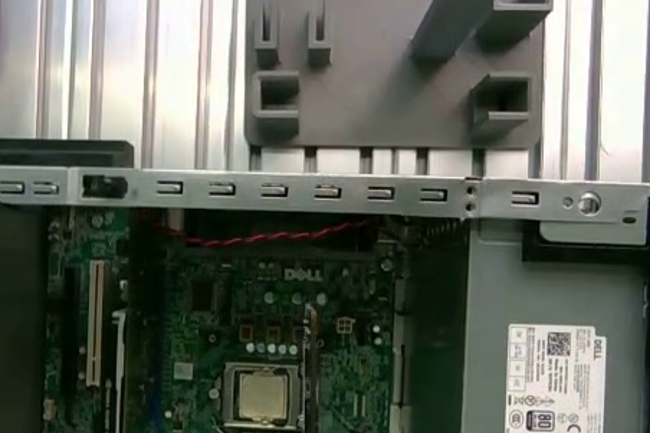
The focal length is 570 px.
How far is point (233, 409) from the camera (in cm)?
39.0
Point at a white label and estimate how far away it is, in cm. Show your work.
Location: (554, 399)
Edges: (505, 412), (602, 415)
Size in pixels = sqrt((602 - 505)^2 + (415 - 412)^2) = 97 px
Actual size: about 4.2 cm
Distance = focal length * actual size / size in pixels = 570 * 4.2 / 97 = 24.7 cm
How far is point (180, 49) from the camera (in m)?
0.409
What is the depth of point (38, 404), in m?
0.395
